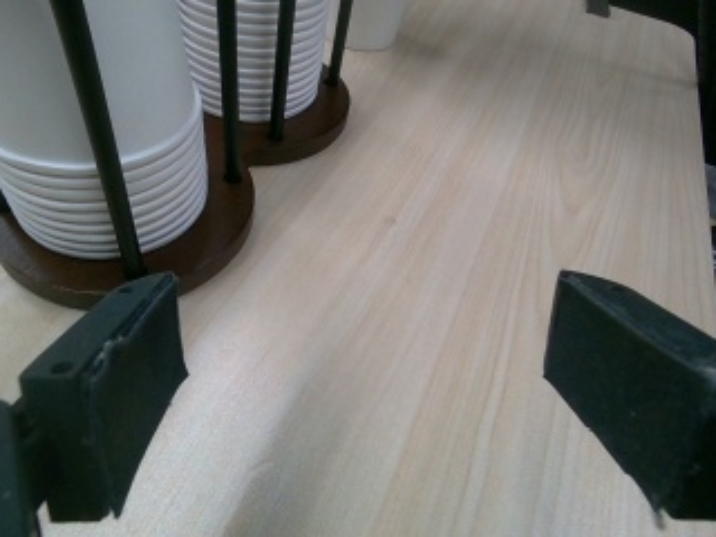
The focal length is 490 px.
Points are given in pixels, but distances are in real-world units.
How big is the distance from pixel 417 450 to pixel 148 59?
0.148 m

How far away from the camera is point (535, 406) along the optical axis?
18.3 cm

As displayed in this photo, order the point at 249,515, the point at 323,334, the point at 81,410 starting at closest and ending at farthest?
the point at 81,410 → the point at 249,515 → the point at 323,334

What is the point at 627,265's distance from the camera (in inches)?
9.56

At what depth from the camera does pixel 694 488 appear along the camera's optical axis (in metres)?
0.071

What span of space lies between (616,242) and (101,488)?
25.3 cm

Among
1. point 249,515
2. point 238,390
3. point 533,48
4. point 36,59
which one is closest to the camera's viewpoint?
point 36,59

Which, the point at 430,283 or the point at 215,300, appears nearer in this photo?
the point at 215,300

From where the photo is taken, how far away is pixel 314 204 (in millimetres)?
230

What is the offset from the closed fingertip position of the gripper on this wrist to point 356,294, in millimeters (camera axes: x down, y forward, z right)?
(3, 87, -1)

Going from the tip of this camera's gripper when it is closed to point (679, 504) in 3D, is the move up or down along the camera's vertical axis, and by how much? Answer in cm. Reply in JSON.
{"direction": "down", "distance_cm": 2.6}

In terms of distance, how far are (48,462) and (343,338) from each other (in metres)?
0.129

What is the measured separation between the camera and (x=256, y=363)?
6.76 inches

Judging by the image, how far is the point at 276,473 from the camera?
0.149 meters

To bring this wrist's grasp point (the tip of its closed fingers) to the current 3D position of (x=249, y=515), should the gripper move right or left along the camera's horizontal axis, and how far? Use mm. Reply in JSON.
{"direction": "left", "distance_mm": 32}

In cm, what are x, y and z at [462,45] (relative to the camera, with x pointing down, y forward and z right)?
(-16.6, 36.8, 7.7)

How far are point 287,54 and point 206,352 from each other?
0.127m

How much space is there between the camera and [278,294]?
0.634 feet

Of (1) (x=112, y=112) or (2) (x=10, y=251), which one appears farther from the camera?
(2) (x=10, y=251)

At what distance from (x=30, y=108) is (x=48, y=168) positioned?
1.9cm

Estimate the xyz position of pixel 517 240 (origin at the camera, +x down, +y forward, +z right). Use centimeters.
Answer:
(-1.3, 23.9, 7.6)

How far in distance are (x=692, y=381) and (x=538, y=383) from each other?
12.7cm

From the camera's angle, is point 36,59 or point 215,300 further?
point 215,300

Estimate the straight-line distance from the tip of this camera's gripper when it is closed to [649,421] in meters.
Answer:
0.060

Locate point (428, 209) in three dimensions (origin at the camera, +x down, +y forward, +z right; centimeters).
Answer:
(-2.9, 24.3, 3.4)

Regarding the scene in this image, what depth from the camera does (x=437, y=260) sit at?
0.725ft

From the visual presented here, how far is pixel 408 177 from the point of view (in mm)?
256
